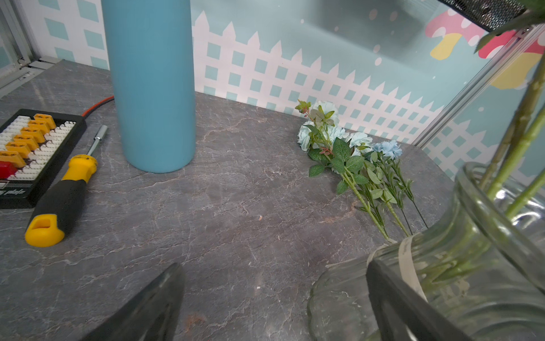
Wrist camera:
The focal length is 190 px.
How far ahead of the fingertips, along the gripper's axis, is the yellow-and-black screwdriver?
87 mm

How far ahead of the fingertips, along the gripper's axis, is the blue vase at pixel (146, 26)?
144 mm

vertical offset, wrist-cam image, gripper line to the blue vase
up 115 mm

side-to-side offset of the yellow-and-black screwdriver from fingertips
left 215 mm

